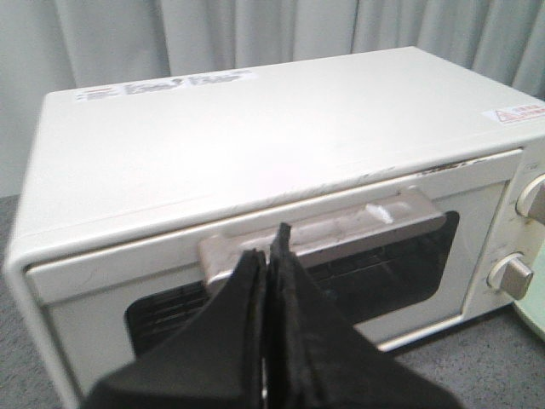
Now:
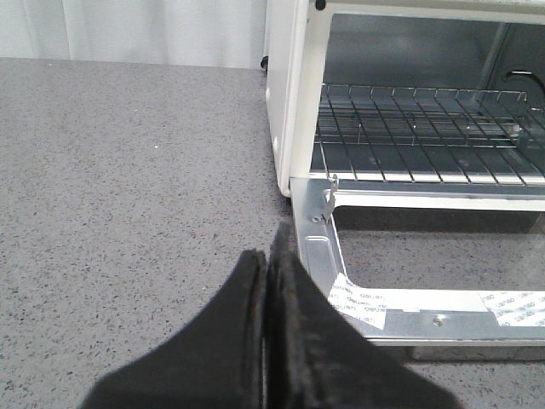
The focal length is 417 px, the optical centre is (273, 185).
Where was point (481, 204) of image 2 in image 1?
hidden
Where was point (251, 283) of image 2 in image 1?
on the gripper
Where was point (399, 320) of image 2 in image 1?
out of view
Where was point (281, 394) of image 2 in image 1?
on the gripper
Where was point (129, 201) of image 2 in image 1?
out of view
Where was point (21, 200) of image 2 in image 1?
out of view
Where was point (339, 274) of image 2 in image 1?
out of view
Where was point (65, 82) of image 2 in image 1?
out of view
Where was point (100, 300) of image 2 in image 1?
out of view
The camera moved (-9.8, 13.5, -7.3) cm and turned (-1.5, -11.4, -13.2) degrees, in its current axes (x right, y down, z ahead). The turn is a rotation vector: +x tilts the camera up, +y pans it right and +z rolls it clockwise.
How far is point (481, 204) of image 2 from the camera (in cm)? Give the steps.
Same point in image 1: hidden, so can't triangulate
Depth by eye ≈ 36.9 cm
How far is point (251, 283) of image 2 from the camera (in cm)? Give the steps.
Same point in image 1: it moves with the camera, so can't triangulate
Depth by eye ≈ 9.8 cm
